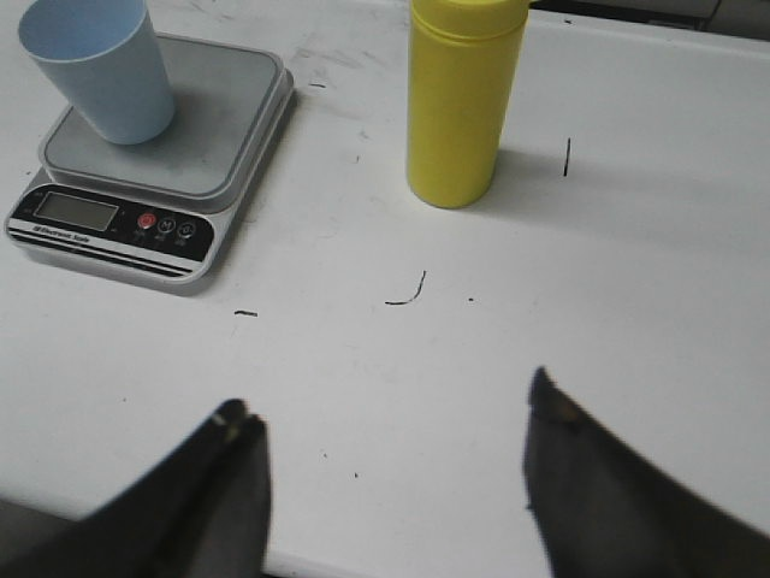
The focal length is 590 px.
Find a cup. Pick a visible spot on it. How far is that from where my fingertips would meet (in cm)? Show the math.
Where the fingertips would meet: at (396, 437), depth: about 11.7 cm
Cup: at (102, 72), depth: about 34.6 cm
Ahead = object depth - fingertip depth = 34.6 - 11.7 = 22.9 cm
Right of the fingertips: about -16.4 cm
Down from the fingertips: about -14.9 cm
Distance = sqrt(ahead^2 + right^2 + down^2) = sqrt(22.9^2 + (-16.4)^2 + (-14.9)^2) = 31.9 cm
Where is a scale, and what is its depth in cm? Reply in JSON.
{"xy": [158, 169], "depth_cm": 40.4}
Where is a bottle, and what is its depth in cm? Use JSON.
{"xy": [457, 101], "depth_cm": 33.8}
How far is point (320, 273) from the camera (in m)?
0.404
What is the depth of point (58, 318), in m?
0.390
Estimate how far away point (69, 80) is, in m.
0.349
